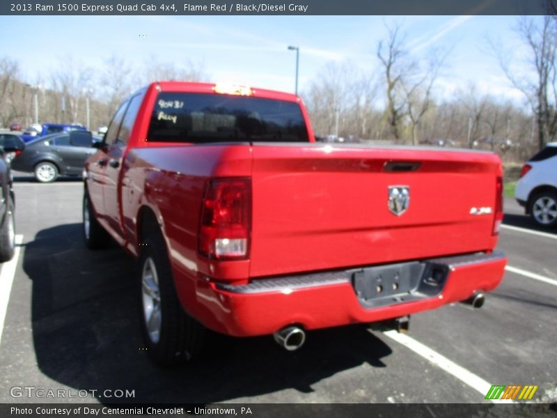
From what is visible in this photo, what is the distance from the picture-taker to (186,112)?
4.10m

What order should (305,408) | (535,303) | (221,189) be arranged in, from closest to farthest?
(221,189), (305,408), (535,303)

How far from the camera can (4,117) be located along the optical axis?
48.6 meters

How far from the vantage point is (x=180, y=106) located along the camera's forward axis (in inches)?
160

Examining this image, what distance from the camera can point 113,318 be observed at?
376 centimetres

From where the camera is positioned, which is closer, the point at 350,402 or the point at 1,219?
the point at 350,402

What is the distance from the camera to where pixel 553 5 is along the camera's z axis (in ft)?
52.0

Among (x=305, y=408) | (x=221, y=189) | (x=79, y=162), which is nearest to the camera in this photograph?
(x=221, y=189)

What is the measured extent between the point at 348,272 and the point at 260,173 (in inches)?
30.4

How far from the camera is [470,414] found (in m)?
2.62

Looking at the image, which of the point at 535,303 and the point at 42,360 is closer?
the point at 42,360

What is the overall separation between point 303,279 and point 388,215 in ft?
2.17

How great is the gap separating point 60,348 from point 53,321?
1.80 feet

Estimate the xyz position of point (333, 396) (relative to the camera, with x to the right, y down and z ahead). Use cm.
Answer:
(34, 116, 272)

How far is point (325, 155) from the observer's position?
231 cm

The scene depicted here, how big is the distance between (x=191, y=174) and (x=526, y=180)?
8.42 m

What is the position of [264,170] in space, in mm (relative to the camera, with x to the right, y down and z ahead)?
(-68, -193, 2193)

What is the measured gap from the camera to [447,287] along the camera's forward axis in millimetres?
2688

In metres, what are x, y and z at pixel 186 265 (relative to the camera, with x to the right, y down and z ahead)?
(-0.51, 0.31, 2.42)

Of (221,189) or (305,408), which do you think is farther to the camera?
(305,408)

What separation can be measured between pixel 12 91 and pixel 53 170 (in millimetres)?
41623

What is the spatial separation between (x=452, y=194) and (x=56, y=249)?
517cm

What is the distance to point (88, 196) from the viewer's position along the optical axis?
5.68m
